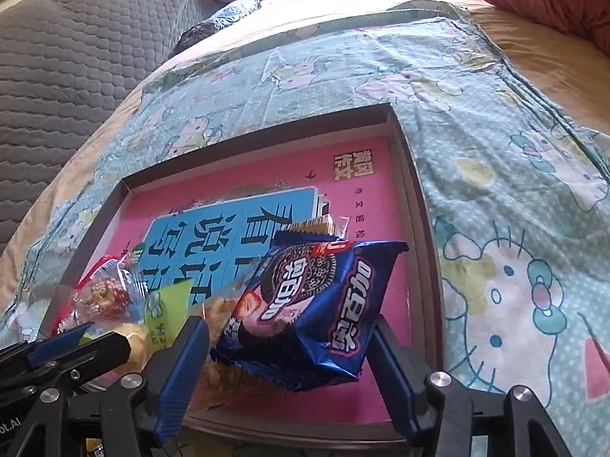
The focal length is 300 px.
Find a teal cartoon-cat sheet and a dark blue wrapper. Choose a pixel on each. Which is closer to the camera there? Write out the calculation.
Teal cartoon-cat sheet: pixel (534, 298), depth: about 11.9 cm
Dark blue wrapper: pixel (298, 329), depth: about 9.0 cm
Comparison: 9.0 < 11.9
Closer to the camera: dark blue wrapper
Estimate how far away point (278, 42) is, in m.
0.491
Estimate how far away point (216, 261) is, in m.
0.208
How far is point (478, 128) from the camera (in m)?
0.202
